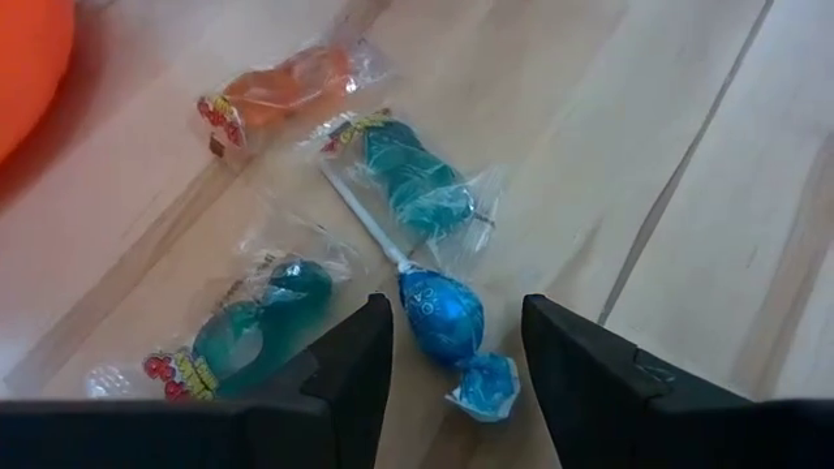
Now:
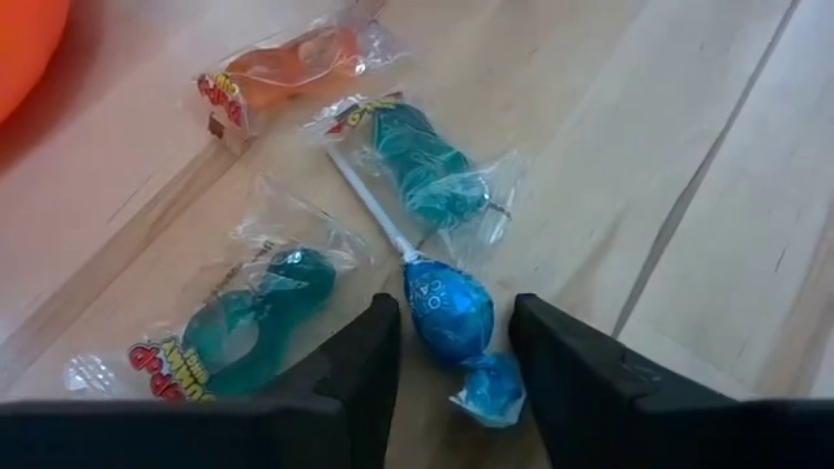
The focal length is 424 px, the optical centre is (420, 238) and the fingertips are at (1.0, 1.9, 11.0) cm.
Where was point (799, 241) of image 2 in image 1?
[769, 240]
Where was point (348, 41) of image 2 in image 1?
[339, 61]
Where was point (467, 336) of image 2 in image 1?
[459, 339]
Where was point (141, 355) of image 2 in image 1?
[155, 364]
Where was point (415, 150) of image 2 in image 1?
[404, 165]
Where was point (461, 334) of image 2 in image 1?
[454, 337]
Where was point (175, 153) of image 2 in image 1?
[179, 171]
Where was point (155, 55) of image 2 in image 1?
[157, 78]
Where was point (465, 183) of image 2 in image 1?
[451, 195]
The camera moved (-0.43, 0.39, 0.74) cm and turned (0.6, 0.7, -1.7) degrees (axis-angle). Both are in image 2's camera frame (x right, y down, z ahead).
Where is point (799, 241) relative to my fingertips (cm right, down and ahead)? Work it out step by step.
In image 1: (769, 240)
Lens distortion: small
With the camera's turn undone = (769, 240) rotated by (-0.6, -0.7, 1.7) degrees = (760, 255)
Disparity in x = 760 - 799 = -39 px
Pixels from centre = 760 - 420 = 340 px
Depth = (focal length * move right - pixels from centre * move ahead) / disparity = (424 * (-0.43) - 340 * 0.74) / (-39) = (-182.32 - 251.6) / (-39) = -433.92 / (-39) = 11.1 cm
Right of the camera ~ 10.1 cm
Down from the camera ~ 0.1 cm
Offset = (right, down, depth) - fingertips = (10.1, 0.1, 11.1) - (1.0, 1.9, 11.0) = (9.1, -1.8, 0.1) cm
Between the fingers? no
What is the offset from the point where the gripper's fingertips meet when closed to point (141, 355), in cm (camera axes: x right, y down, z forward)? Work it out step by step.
In image 1: (155, 364)
Lens distortion: small
With the camera's turn undone = (155, 364) rotated by (-0.6, -0.7, 1.7) degrees = (143, 362)
Disparity in y = 362 - 355 = 7 px, too small to triangulate
Estimated depth ~ 10.1 cm
Right of the camera = (x - centre x) * depth / focal length = (141 - 420) * 10.1 / 424 = -6.6 cm
Down from the camera = (y - centre y) * depth / focal length = (355 - 238) * 10.1 / 424 = 2.8 cm
Offset = (right, down, depth) - fingertips = (-6.6, 2.8, 10.1) - (1.0, 1.9, 11.0) = (-7.6, 0.9, -0.9) cm
Between the fingers? no
